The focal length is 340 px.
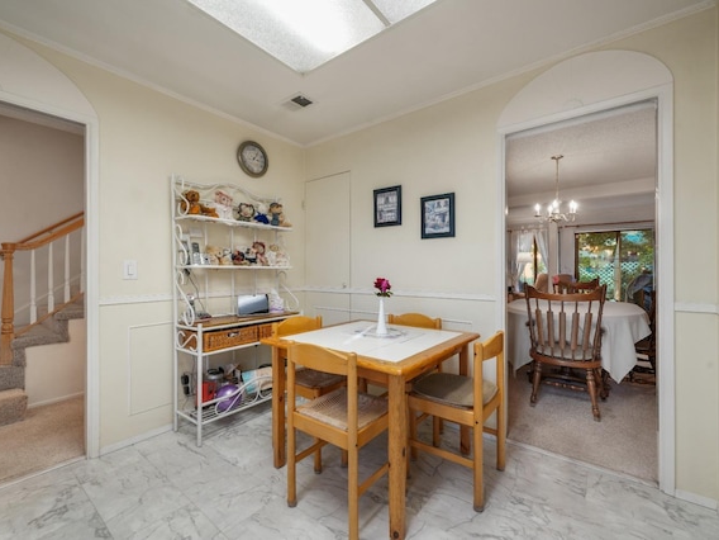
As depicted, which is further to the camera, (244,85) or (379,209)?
(379,209)

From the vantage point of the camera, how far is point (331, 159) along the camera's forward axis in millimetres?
3325

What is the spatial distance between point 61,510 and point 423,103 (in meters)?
3.34

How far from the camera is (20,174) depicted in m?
3.71

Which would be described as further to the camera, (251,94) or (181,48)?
(251,94)

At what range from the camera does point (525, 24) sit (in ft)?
5.99

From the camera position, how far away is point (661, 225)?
181cm

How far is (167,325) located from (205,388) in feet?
1.80

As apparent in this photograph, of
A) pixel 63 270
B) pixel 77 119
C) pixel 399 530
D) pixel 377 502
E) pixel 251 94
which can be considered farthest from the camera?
pixel 63 270

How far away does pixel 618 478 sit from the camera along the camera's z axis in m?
1.91

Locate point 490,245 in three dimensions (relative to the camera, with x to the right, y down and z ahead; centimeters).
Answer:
(92, -18, 238)

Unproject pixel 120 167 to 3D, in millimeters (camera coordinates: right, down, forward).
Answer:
(-1600, -685, 2276)

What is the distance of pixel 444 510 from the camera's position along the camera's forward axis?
5.44 feet

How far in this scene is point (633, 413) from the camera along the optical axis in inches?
108

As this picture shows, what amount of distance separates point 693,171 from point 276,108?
272cm

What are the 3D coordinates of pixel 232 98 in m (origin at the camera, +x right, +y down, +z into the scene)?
(-0.98, -1.32, 2.60)

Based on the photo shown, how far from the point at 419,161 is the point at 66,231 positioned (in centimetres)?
342

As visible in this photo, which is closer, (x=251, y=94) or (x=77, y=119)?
(x=77, y=119)

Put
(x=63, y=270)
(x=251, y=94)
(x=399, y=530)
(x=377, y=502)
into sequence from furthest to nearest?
1. (x=63, y=270)
2. (x=251, y=94)
3. (x=377, y=502)
4. (x=399, y=530)

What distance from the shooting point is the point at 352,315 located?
10.5 ft

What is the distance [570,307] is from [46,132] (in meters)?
5.88

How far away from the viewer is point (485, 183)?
7.88 feet

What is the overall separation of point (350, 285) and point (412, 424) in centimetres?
146
